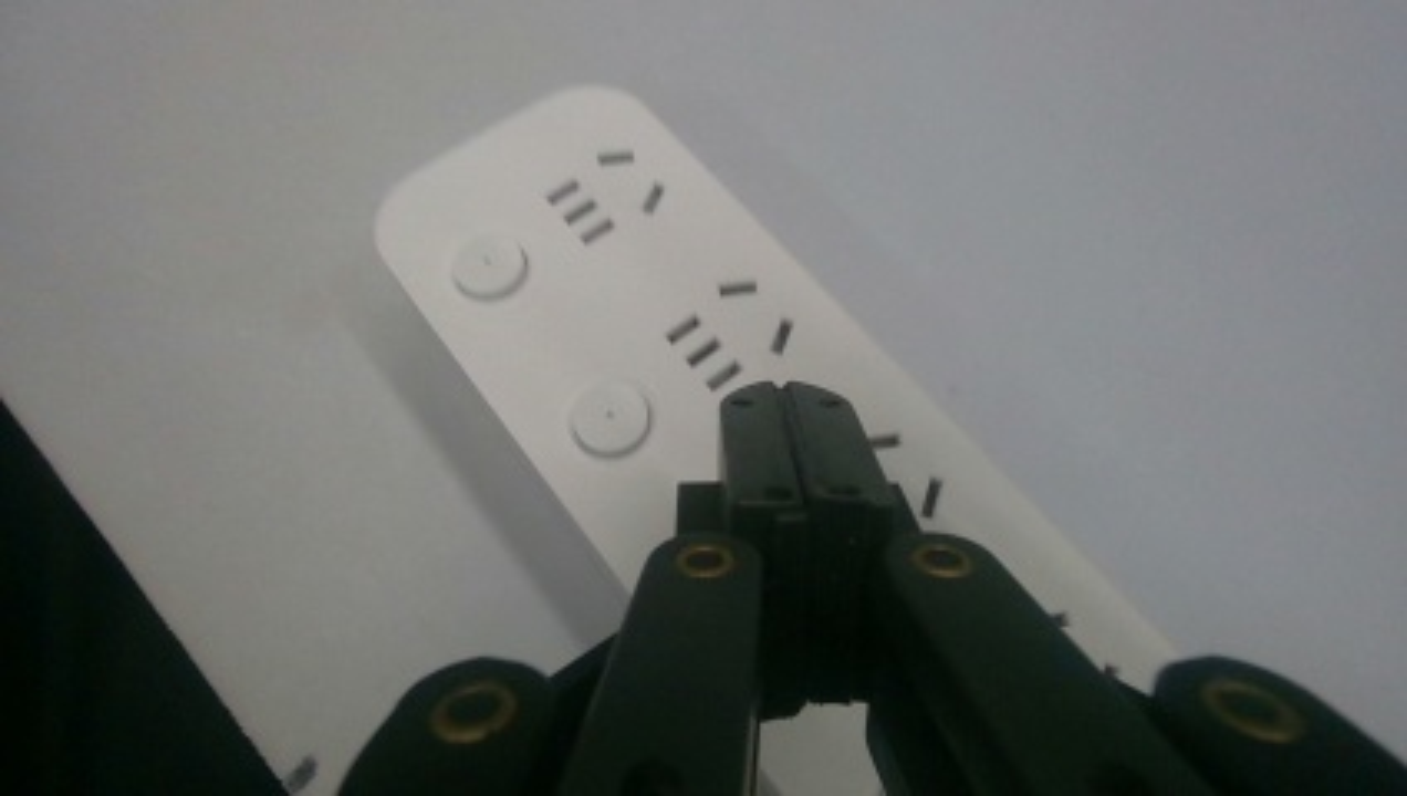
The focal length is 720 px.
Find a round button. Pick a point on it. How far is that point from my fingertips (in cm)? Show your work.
Where the fingertips would meet: at (758, 453), depth ≈ 11.2 cm
Round button: at (608, 416), depth ≈ 13.5 cm
Ahead = object depth − fingertip depth = 13.5 − 11.2 = 2.3 cm
Right of the fingertips ≈ -2.6 cm
Down from the fingertips ≈ -0.5 cm
Straight-line distance = √(ahead² + right² + down²) = √(2.3² + (-2.6)² + (-0.5)²) = 3.5 cm
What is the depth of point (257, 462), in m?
0.162
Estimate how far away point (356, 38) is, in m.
0.207
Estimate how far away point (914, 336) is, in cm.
17.9
